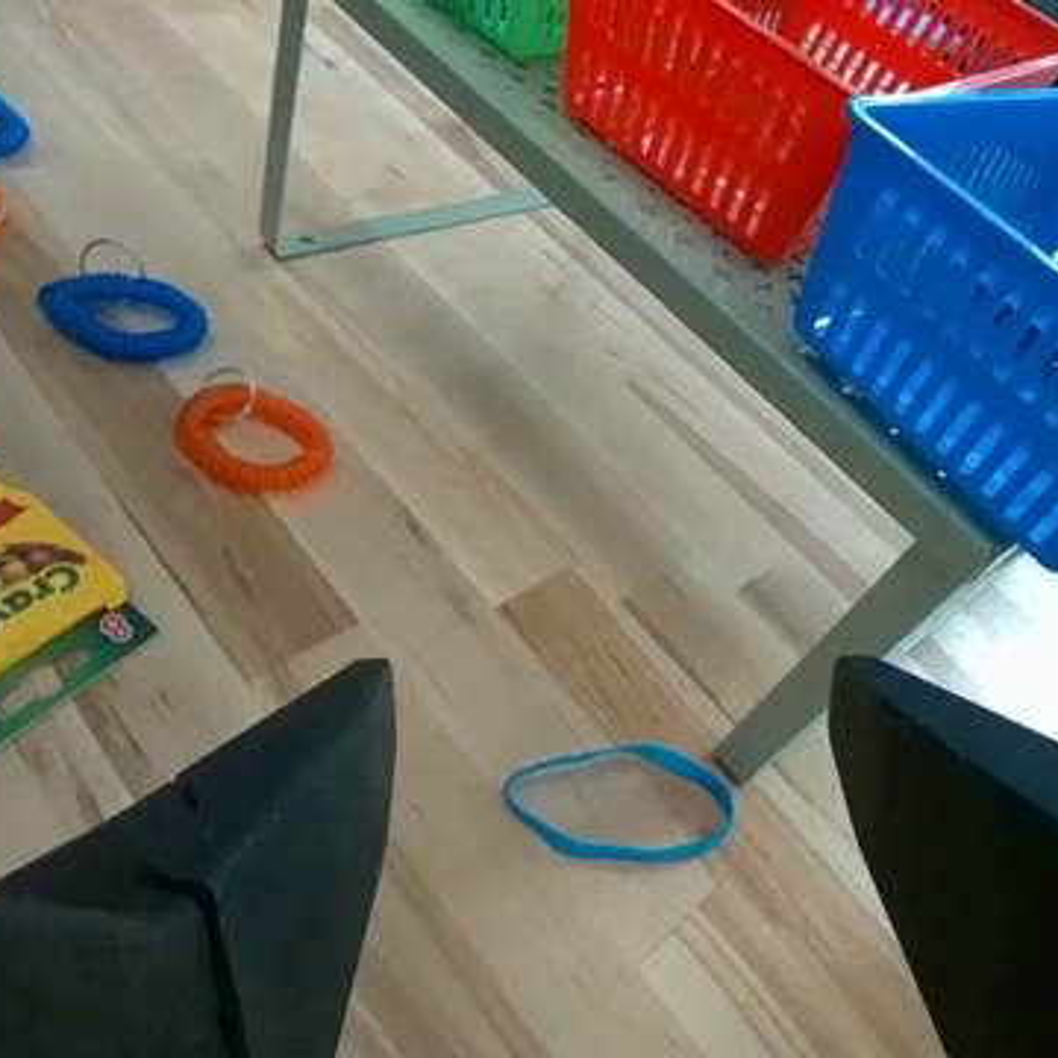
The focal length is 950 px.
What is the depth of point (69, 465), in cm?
33.0
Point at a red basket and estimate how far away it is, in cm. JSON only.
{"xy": [709, 83], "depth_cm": 25.5}
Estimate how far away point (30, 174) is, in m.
0.423
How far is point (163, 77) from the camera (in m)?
0.503
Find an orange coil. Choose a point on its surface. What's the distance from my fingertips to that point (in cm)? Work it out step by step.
Where the fingertips would meet: pixel (633, 686), depth ≈ 10.9 cm
Orange coil: pixel (218, 401), depth ≈ 36.1 cm
Forward = object depth − fingertip depth = 36.1 − 10.9 = 25.2 cm
Right of the fingertips ≈ -13.4 cm
Down from the fingertips ≈ -6.6 cm
Distance = √(forward² + right² + down²) = √(25.2² + (-13.4)² + (-6.6)²) = 29.3 cm
